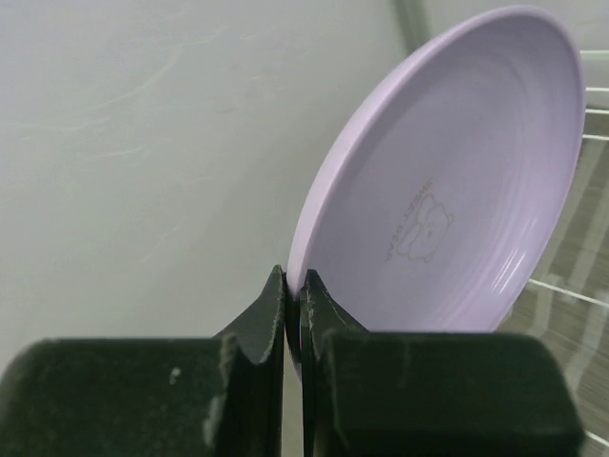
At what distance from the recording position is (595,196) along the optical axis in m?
0.392

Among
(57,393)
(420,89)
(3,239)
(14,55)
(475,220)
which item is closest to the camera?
(57,393)

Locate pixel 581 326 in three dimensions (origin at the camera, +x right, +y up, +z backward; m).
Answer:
(0.257, -0.089, -0.343)

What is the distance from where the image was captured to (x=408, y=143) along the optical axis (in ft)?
0.517

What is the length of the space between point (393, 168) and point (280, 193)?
1.109 ft

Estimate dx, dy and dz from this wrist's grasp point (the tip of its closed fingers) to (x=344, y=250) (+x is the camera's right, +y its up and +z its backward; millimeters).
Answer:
(20, 10, -9)

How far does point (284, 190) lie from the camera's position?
1.613 ft

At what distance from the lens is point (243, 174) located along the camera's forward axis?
1.448 ft

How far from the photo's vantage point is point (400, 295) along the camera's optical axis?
0.199 metres

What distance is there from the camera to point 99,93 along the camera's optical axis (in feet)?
1.038

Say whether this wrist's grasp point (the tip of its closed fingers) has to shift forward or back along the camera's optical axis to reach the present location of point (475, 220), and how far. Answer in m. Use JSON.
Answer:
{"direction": "forward", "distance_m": 0.063}

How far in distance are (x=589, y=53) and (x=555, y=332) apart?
0.314m

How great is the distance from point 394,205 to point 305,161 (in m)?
0.335

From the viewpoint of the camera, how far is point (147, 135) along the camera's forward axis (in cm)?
35.5

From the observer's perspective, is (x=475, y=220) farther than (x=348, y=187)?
Yes

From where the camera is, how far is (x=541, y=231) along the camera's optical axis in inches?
9.04

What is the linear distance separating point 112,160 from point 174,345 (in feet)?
1.186

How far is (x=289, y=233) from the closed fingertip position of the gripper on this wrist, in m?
0.379

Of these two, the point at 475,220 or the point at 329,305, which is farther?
the point at 475,220

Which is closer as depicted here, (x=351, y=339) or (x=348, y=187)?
(x=351, y=339)

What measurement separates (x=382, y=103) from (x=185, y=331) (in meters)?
0.447

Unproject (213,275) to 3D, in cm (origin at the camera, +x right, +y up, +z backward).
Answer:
(-11.7, -5.7, -47.7)

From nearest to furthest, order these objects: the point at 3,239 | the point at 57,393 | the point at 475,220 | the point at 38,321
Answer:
the point at 57,393 → the point at 475,220 → the point at 3,239 → the point at 38,321

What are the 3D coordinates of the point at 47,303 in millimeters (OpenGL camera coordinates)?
(-254, -71, -364)

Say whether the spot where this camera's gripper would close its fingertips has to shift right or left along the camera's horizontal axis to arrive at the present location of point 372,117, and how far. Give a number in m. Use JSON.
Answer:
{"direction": "right", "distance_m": 0.024}

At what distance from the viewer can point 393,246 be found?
18.1 centimetres

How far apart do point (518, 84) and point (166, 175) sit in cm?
32.2
